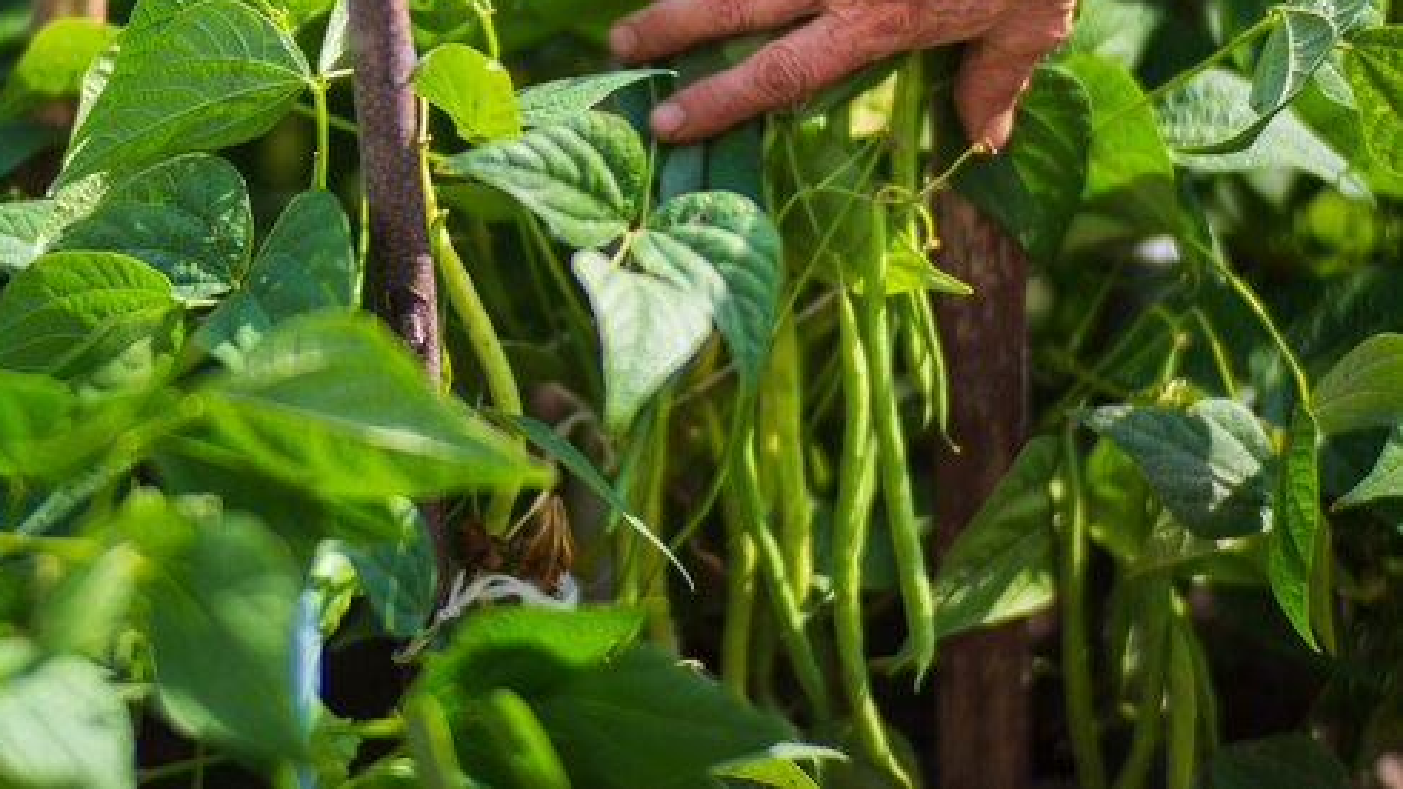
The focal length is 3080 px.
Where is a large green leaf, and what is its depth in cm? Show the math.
Location: (352, 418)
Opposite edges: (204, 384), (544, 470)
Apparent size = sqrt((544 - 204)^2 + (470 - 384)^2) = 351 px
True size: about 10.6 cm
Depth = focal length * true size / apparent size = 3080 * 10.6 / 351 = 93.0 cm
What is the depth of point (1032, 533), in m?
1.209
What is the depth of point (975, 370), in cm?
124.3
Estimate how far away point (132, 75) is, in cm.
107.1
